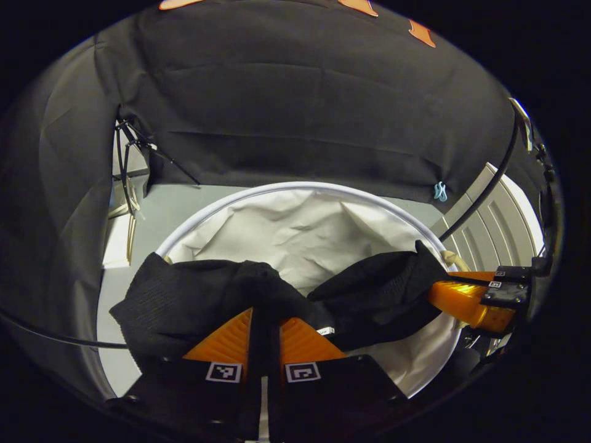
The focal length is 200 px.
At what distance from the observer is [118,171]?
0.554 m

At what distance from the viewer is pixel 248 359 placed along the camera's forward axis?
0.243ft

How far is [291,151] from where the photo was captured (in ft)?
2.467

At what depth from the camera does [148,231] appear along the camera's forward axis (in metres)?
0.646

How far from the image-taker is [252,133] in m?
0.657

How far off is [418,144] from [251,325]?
0.994 m

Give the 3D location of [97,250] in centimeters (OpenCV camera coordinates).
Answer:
(-73.8, 12.7, 45.2)

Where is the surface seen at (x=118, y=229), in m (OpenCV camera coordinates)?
(-0.732, 0.034, 0.577)

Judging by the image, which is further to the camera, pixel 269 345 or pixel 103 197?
pixel 103 197

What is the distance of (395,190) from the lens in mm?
976

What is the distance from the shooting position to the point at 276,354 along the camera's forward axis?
3.18 inches

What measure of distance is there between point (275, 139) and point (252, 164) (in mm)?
173

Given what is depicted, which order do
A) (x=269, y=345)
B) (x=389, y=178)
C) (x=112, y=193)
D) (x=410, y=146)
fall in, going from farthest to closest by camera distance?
1. (x=389, y=178)
2. (x=410, y=146)
3. (x=112, y=193)
4. (x=269, y=345)

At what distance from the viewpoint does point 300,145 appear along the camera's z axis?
28.74 inches

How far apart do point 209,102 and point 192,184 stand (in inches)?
18.69

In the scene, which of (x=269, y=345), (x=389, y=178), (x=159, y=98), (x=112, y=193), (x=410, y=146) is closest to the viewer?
(x=269, y=345)

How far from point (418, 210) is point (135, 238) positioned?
143.3cm

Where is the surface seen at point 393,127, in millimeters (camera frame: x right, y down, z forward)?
(419, -433, 654)

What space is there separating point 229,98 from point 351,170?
621mm

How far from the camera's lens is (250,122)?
614 millimetres

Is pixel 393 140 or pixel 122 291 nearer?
pixel 122 291

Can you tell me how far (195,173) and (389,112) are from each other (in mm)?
891

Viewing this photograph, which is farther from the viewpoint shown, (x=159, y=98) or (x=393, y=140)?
(x=393, y=140)
